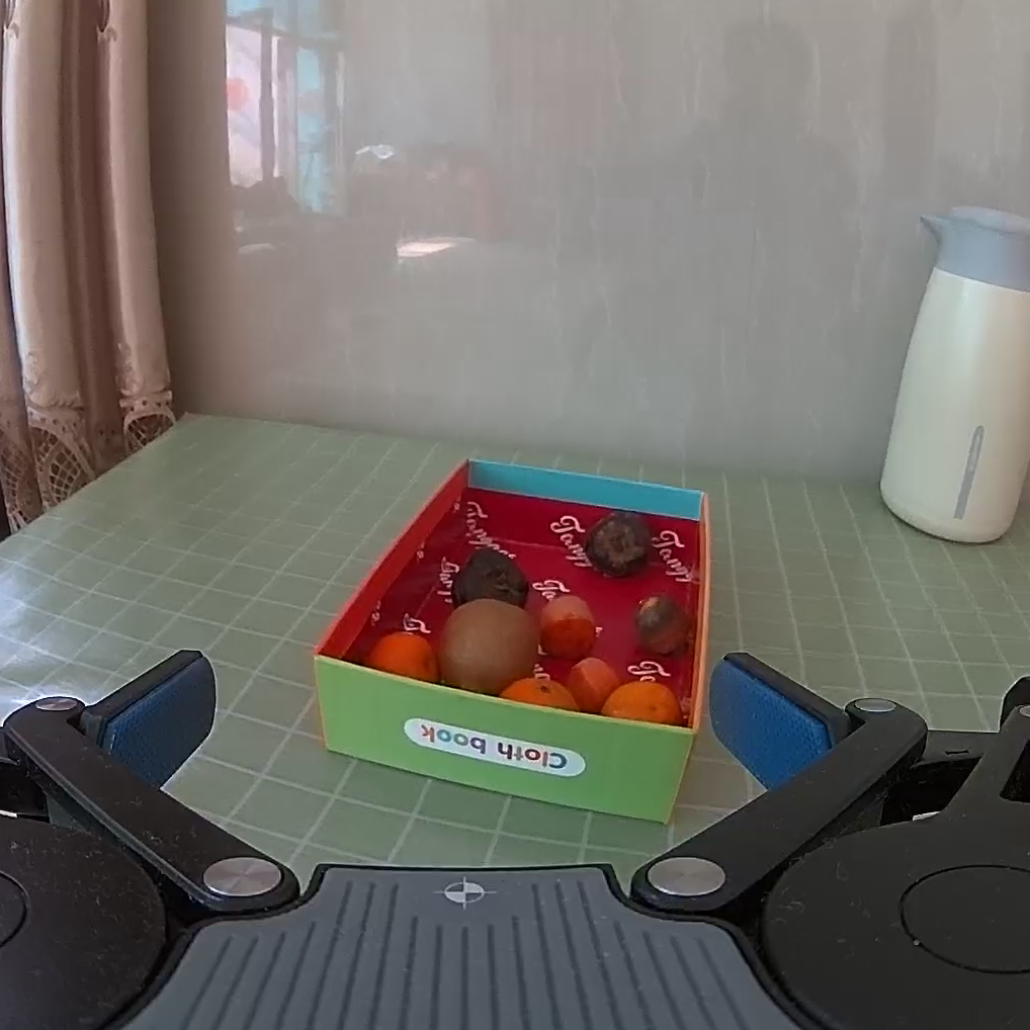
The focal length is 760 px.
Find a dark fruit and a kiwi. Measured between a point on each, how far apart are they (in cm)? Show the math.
Dark fruit: pixel (619, 542), depth ≈ 47.0 cm
Kiwi: pixel (491, 637), depth ≈ 34.8 cm
Gap in the image plane ≈ 9.2 cm
Depth gap = 47.0 − 34.8 = 12.2 cm
Straight-line distance = √(gap in the image plane² + depth gap²) = √(9.2² + 12.2²) = 15.3 cm
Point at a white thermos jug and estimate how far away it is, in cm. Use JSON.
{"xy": [973, 364], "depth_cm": 46.9}
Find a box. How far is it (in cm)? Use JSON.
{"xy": [564, 757], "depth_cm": 28.9}
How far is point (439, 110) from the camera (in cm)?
63.2
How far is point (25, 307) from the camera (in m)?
0.638
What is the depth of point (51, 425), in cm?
68.3
